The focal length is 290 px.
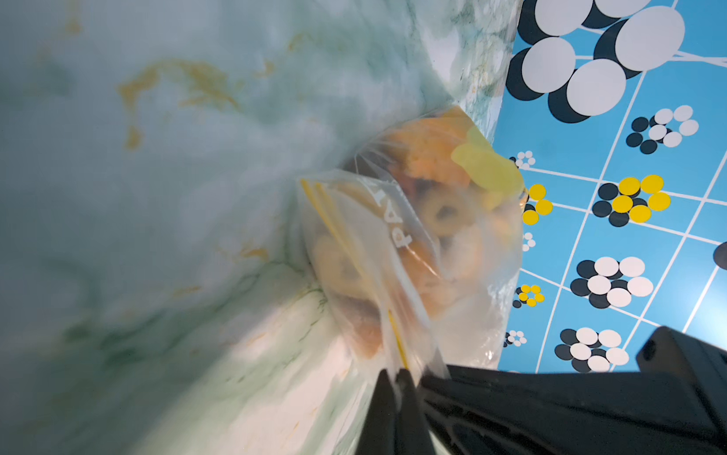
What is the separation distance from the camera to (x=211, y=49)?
63mm

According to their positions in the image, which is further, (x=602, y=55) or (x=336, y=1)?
(x=602, y=55)

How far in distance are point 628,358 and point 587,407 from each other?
2.071 ft

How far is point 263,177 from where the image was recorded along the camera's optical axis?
0.274 ft

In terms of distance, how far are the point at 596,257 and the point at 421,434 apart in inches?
23.34

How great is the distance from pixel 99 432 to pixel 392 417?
0.198 feet

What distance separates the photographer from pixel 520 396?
92mm

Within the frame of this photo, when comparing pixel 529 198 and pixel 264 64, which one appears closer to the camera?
pixel 264 64

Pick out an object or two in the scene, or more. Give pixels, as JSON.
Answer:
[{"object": "ziploc bag", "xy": [408, 252]}]

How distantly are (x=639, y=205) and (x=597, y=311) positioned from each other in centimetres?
19.7

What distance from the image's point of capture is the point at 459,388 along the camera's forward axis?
9.7cm

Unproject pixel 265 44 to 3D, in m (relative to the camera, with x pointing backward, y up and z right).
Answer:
(-0.074, 0.042, -0.024)

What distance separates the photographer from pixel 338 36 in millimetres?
95

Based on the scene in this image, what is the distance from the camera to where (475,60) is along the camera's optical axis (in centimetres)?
25.5

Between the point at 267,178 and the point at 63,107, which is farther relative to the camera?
the point at 267,178

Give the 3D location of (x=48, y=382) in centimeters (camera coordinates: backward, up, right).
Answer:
(-5.5, -2.4, -5.3)

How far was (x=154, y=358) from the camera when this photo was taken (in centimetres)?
7.0

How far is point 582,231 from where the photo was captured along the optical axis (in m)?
0.501
